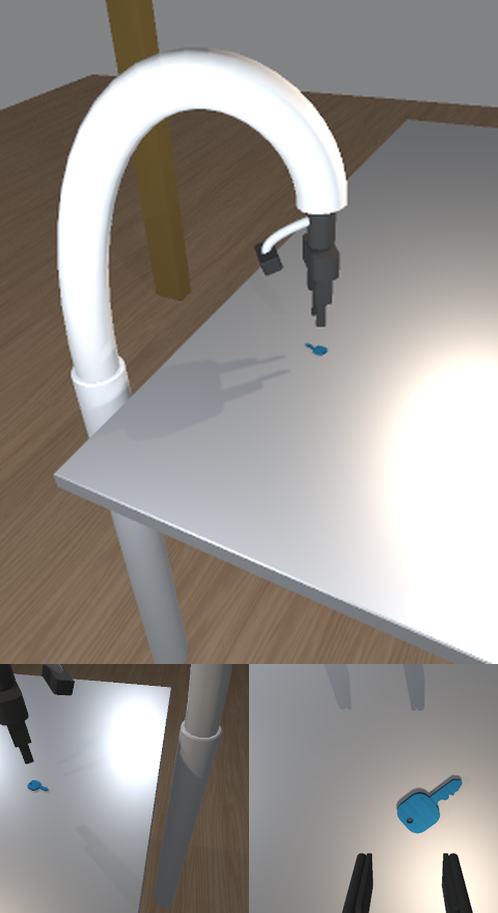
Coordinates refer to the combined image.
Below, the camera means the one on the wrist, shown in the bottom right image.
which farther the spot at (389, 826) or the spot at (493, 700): the spot at (389, 826)
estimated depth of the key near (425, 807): 0.193 m
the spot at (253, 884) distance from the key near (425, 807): 0.125 m
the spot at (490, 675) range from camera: 0.168 m
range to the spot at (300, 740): 0.191 m
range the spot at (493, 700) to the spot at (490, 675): 0.013 m
